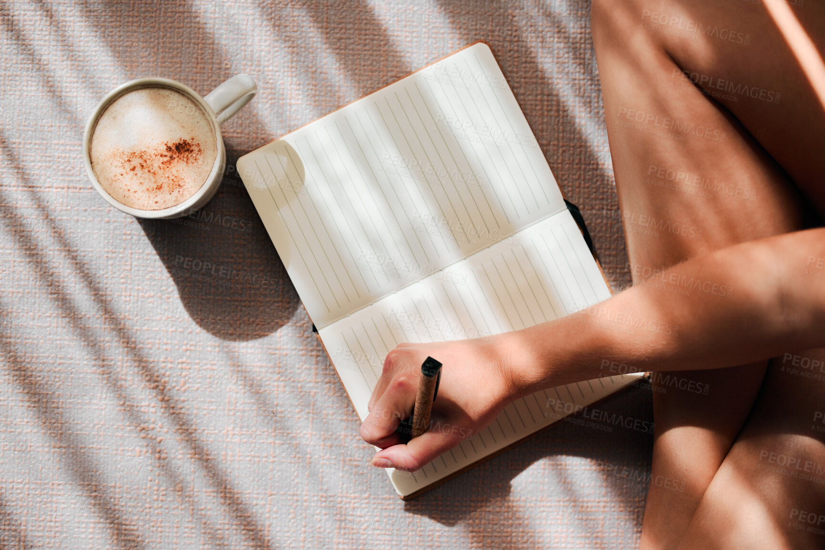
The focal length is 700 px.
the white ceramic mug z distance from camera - 45 cm
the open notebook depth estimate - 50 cm
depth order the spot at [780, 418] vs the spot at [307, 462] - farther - the spot at [307, 462]
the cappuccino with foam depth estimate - 45 cm
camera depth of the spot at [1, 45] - 52 cm
